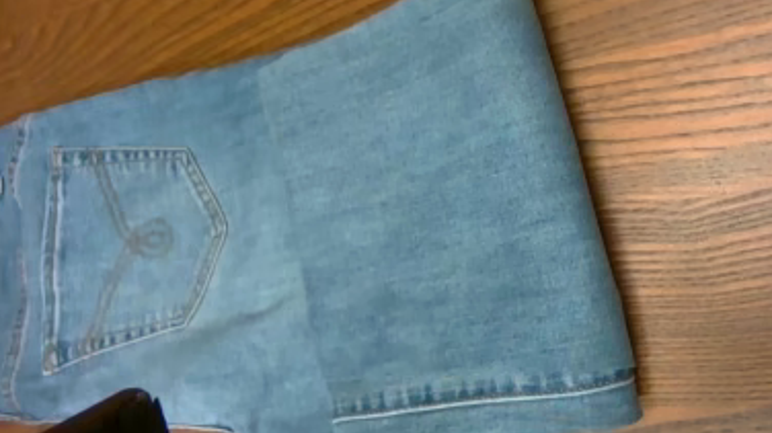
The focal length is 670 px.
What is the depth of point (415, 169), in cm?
31.5
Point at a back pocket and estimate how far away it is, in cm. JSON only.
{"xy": [136, 216], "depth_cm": 42.4}
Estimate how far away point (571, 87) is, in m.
0.323
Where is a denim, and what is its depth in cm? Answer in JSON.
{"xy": [278, 237], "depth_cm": 37.7}
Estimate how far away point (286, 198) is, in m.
0.374
